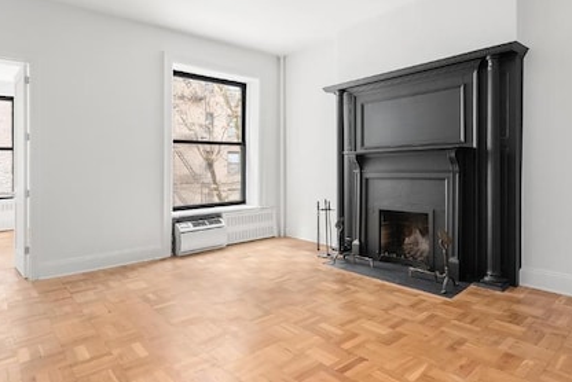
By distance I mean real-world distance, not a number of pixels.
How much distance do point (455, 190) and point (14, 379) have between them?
3.47 m

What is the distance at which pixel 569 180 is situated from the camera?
308 cm

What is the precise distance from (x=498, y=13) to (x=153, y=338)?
12.7ft

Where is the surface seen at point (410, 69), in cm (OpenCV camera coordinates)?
(127, -125, 375)

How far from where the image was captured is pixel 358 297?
336 centimetres

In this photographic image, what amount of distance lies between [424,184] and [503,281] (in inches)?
44.3

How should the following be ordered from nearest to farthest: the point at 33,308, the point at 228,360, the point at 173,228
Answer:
1. the point at 228,360
2. the point at 33,308
3. the point at 173,228

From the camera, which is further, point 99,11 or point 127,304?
point 99,11

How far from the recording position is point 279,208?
20.2 ft

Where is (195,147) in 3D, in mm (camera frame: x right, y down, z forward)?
(-1266, -643, 5582)

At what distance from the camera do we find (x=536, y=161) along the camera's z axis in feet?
10.7

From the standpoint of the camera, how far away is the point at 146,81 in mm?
4738

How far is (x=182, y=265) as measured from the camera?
4.60 metres

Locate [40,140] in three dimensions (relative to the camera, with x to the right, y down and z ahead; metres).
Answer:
(-2.50, -0.54, 4.13)

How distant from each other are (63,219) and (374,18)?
412 centimetres

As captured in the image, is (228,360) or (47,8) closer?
(228,360)

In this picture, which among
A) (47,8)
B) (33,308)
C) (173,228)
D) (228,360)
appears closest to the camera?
(228,360)

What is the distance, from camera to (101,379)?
224 cm

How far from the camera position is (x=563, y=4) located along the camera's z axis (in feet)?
9.78

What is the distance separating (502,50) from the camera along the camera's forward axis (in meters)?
3.08

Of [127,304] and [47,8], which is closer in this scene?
[127,304]

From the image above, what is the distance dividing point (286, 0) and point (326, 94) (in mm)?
1602

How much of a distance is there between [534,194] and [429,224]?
3.23 feet
